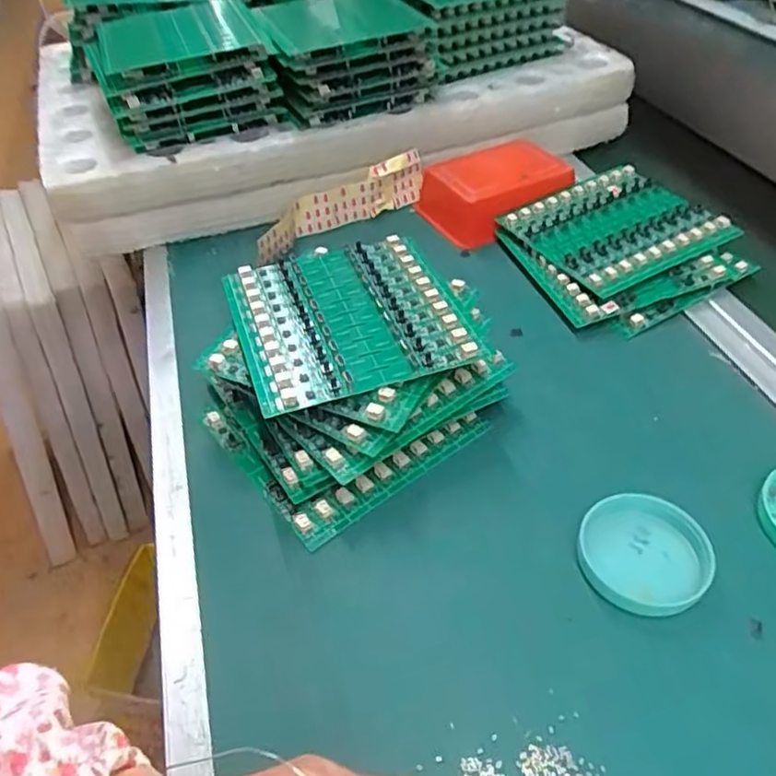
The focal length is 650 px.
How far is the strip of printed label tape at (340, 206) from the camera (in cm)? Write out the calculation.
Endpoints: (257, 243), (422, 173)
Physical size ~ 15.9 cm
Apparent size = sqrt((422 - 257)**2 + (243 - 173)**2) = 179 px
Depth = focal length * physical size / apparent size = 650 * 15.9 / 179 = 57.7 cm
